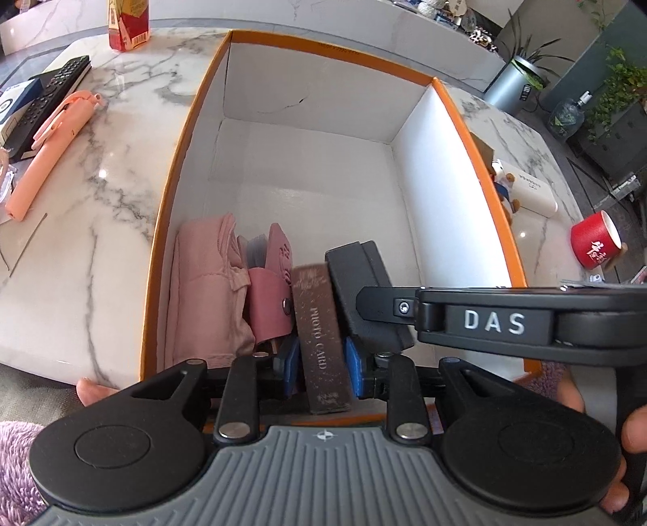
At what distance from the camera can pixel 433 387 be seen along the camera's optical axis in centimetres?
8.7

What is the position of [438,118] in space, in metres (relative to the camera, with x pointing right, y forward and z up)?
(0.114, 0.260, 0.152)

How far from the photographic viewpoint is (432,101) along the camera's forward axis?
0.27 meters

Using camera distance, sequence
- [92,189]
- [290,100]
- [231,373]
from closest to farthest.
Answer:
[231,373] < [92,189] < [290,100]

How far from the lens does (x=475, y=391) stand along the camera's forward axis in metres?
0.08

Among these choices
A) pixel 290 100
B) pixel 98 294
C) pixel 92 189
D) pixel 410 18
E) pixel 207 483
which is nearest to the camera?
pixel 207 483

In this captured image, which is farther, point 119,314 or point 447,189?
point 447,189

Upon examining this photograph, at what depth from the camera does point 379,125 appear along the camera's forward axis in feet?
1.06

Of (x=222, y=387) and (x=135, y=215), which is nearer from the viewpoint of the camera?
(x=222, y=387)

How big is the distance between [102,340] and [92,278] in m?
0.05

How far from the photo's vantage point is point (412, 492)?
4.1 cm

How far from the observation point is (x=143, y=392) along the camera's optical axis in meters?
0.07

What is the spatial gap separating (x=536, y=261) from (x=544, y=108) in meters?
2.66

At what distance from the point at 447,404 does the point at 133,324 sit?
0.22 m

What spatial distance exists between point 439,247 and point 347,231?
0.09 m

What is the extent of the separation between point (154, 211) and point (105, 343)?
0.409 ft

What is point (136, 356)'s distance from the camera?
7.54 inches

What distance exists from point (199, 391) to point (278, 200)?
222 mm

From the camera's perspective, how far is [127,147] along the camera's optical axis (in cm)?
25.6

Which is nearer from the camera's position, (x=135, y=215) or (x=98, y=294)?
(x=98, y=294)

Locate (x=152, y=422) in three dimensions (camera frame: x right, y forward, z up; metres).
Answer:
(-0.040, 0.056, -0.036)

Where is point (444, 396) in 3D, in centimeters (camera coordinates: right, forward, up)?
(3.7, 8.3, -3.9)

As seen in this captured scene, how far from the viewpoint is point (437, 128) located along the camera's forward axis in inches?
10.34
